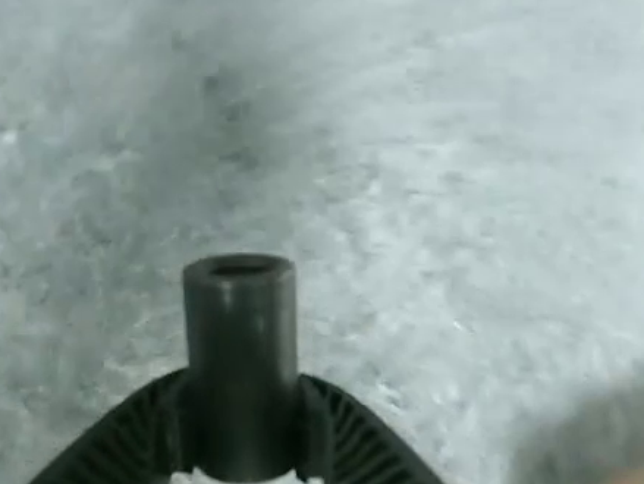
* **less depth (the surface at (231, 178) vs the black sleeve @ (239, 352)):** The black sleeve @ (239, 352)
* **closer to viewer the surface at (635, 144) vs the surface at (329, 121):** The surface at (329, 121)
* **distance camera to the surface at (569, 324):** 30.1 cm
